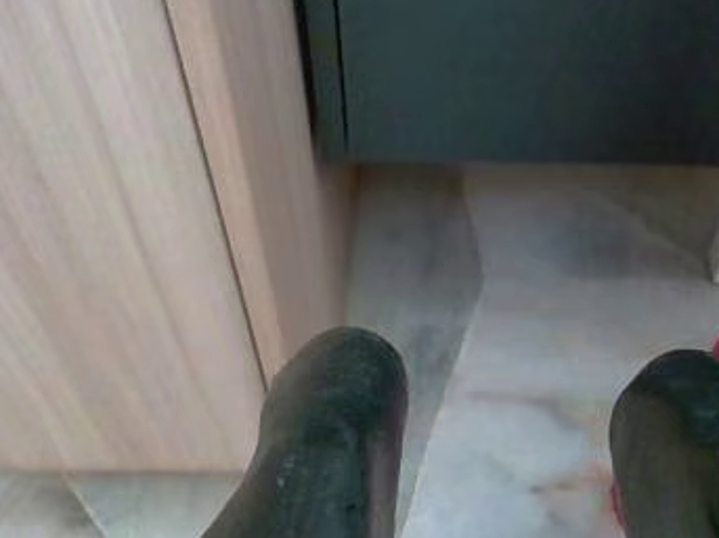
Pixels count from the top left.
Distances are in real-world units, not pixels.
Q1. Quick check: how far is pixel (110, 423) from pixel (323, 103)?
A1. The actual distance between pixel (110, 423) and pixel (323, 103) is close to 234 mm.

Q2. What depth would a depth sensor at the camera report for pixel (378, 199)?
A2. In this image, the depth of pixel (378, 199) is roughly 898 mm.

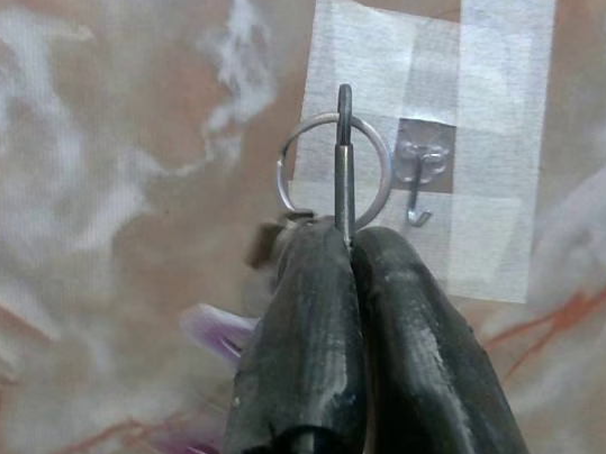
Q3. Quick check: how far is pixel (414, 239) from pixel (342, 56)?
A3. The actual distance between pixel (414, 239) and pixel (342, 56) is close to 70 mm.

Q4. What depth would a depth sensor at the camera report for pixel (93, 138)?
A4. In this image, the depth of pixel (93, 138) is roughly 147 mm.

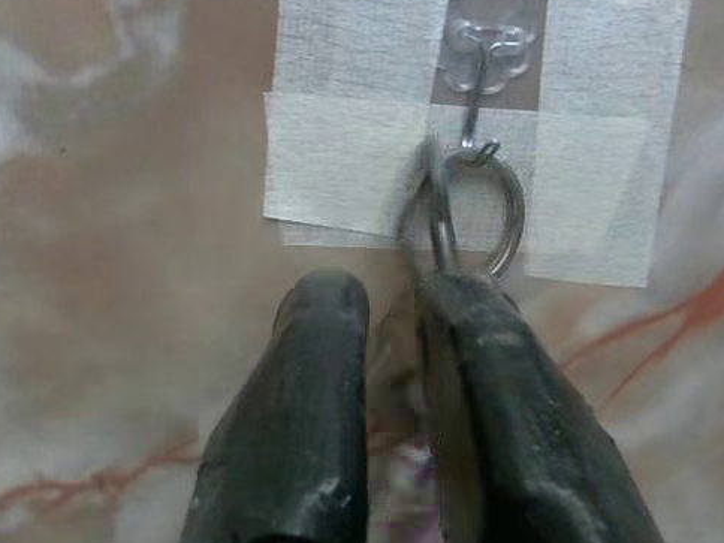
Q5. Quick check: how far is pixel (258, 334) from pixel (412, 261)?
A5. The actual distance between pixel (258, 334) and pixel (412, 261) is close to 41 mm.

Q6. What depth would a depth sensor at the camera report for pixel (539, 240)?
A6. In this image, the depth of pixel (539, 240) is roughly 146 mm.

